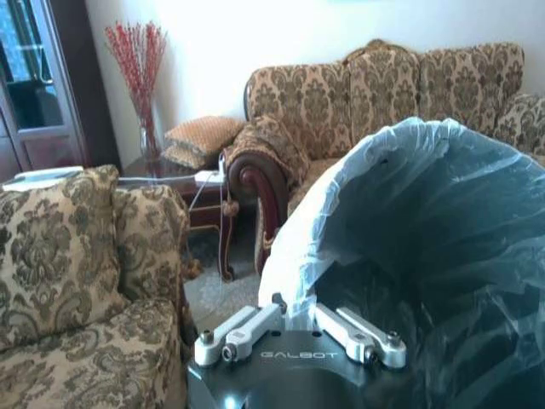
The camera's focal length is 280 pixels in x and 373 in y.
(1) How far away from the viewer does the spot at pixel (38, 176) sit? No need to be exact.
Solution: 6 feet.
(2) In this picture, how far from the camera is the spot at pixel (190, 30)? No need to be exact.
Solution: 7 feet.
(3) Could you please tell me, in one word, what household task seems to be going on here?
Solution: Cleaning
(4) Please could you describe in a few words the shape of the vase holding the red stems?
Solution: Tall and slender
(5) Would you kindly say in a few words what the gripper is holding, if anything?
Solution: Nothing; it's empty
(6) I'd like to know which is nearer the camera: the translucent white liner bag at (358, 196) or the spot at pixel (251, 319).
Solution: The spot at pixel (251, 319).
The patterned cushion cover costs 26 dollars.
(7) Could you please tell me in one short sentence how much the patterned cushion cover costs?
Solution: The cushion cover costs 26 dollars.
